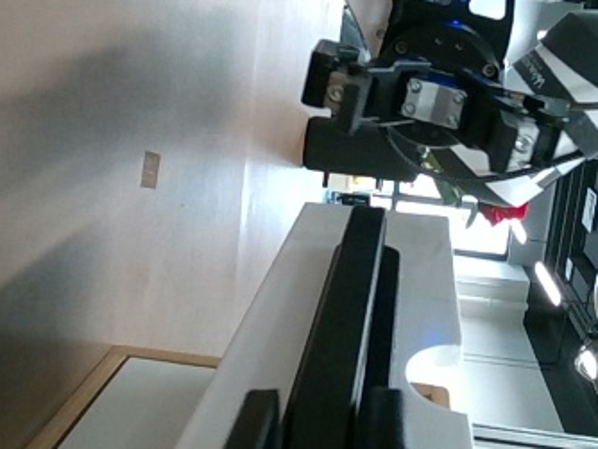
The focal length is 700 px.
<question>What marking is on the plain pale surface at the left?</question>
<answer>A small brown rectangular patch</answer>
<question>Give me the direct distance from the bar at [350, 321] to the point at [72, 381]. [mm]</question>
<answer>It's about 248 mm.</answer>
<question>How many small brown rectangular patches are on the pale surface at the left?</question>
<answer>One</answer>
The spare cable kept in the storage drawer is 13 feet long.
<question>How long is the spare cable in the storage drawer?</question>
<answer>13 feet</answer>
<question>The bar at [350, 321] — depth, in mm?</question>
<answer>Depth: 195 mm.</answer>
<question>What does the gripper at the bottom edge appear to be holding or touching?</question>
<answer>It appears to be touching a long black bar on a white piece.</answer>
